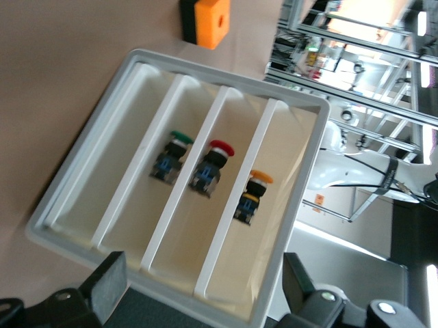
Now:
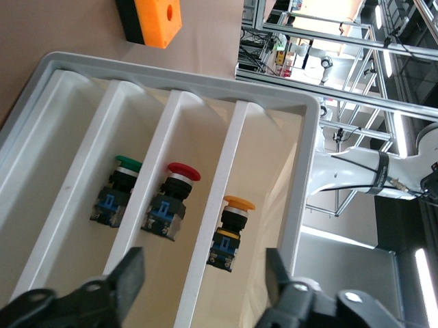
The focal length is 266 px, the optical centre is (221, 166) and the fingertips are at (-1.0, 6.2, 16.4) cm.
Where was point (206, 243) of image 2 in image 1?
[234, 203]
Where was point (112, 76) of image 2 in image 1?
[178, 71]
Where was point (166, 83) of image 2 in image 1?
[217, 80]
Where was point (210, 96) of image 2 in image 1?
[249, 93]
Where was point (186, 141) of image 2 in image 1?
[225, 125]
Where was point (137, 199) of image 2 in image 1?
[189, 164]
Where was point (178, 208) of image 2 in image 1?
[216, 173]
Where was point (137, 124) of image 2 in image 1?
[189, 108]
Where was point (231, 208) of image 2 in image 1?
[255, 179]
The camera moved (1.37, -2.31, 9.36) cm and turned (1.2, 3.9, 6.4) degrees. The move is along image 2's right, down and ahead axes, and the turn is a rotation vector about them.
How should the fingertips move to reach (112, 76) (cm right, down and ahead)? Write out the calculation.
In image 1: (178, 71)
Lens distortion: small
With the camera's turn undone = (178, 71) rotated by (-1.2, -3.9, -6.4) degrees = (149, 82)
Disparity in x = 149 − 112 = 37 px
Pixels from centre = 149 − 221 = -72 px
Depth = (focal length × move right − pixels from centre × move ahead) ÷ disparity = (266 × 1.37 − (-72) × 9.36) ÷ 37 = (364.42 − (-673.92)) ÷ 37 = 1038.34 ÷ 37 = 28.1 cm
Right of the camera ≈ -11.6 cm
Down from the camera ≈ -9.7 cm
From the fingertips = (right, down, depth) − fingertips = (-11.6, -9.7, 28.1) − (-1.0, 6.2, 16.4) = (-10.6, -15.9, 11.7) cm
Between the fingers? no
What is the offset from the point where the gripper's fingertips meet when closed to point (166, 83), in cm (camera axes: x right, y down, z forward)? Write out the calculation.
In image 1: (217, 80)
Lens distortion: small
With the camera's turn undone = (217, 80) rotated by (-1.2, -3.9, -6.4) degrees = (190, 88)
Disparity in x = 190 − 166 = 24 px
Pixels from centre = 190 − 221 = -31 px
Depth = (focal length × move right − pixels from centre × move ahead) ÷ disparity = (266 × 1.37 − (-31) × 9.36) ÷ 24 = (364.42 − (-290.16)) ÷ 24 = 654.58 ÷ 24 = 27.3 cm
Right of the camera = (x − centre x) × depth ÷ focal length = (166 − 221) × 27.3 ÷ 266 = -5.6 cm
Down from the camera = (y − centre y) × depth ÷ focal length = (83 − 166) × 27.3 ÷ 266 = -8.5 cm
From the fingertips = (right, down, depth) − fingertips = (-5.6, -8.5, 27.3) − (-1.0, 6.2, 16.4) = (-4.6, -14.7, 10.9) cm
Between the fingers? no
